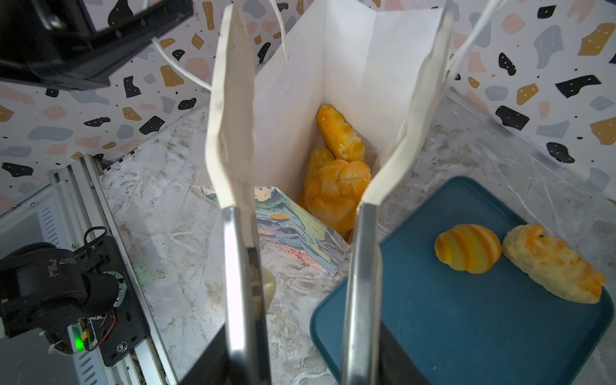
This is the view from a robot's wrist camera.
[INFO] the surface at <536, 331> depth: 31.0 centimeters
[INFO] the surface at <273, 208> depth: 16.9 centimeters
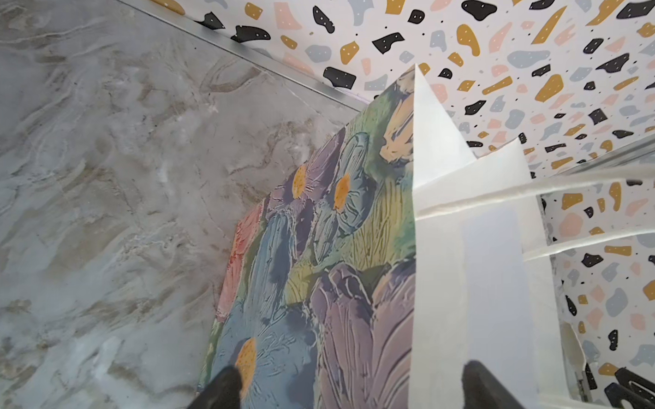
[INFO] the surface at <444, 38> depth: 42.8 centimeters
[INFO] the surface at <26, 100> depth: 29.8 centimeters
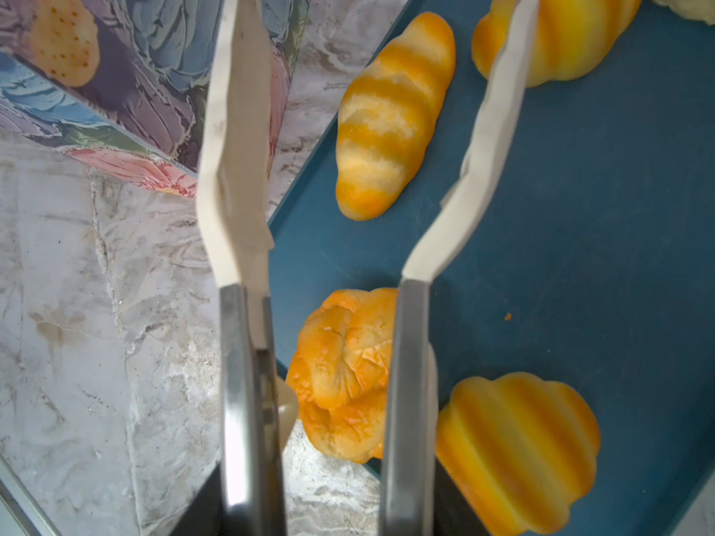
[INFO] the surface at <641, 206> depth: 20.8 centimeters
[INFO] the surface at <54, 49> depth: 9.2 centimeters
